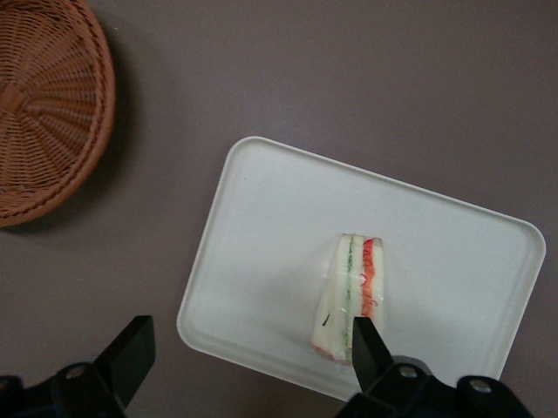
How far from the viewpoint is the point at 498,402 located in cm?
8.9

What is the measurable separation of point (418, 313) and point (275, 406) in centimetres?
20.6

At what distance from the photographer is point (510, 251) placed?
387mm

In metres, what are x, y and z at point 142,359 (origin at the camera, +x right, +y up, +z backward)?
(-0.056, -0.059, -0.136)

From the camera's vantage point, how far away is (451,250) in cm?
39.1

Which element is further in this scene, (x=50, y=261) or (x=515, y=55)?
(x=50, y=261)

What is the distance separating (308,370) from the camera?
40.6cm

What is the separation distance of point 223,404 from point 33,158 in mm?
376

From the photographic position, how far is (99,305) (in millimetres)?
419

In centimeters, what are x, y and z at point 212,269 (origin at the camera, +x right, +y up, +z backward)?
(-8.3, -6.8, -40.8)

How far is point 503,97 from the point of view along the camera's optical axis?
38.2cm

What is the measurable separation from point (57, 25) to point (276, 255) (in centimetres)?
37.1

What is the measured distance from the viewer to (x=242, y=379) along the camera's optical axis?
412 millimetres

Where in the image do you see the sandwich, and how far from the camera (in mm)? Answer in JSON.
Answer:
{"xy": [353, 297], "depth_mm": 354}

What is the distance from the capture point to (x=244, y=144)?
39.9 cm

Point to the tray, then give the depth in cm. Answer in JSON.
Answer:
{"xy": [271, 226], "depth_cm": 40.2}

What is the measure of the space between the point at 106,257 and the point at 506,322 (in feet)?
1.587

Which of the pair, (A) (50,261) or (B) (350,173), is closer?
(B) (350,173)
